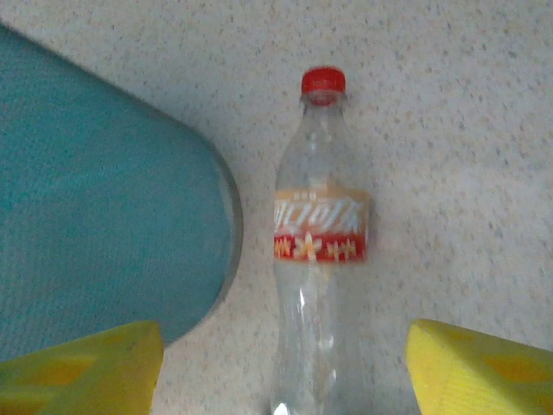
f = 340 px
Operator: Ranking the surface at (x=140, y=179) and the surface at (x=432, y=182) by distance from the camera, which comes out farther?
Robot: surface at (x=432, y=182)
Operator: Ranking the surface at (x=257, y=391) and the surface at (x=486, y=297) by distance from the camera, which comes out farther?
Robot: surface at (x=257, y=391)
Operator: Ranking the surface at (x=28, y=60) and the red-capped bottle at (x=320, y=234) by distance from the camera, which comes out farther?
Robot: red-capped bottle at (x=320, y=234)
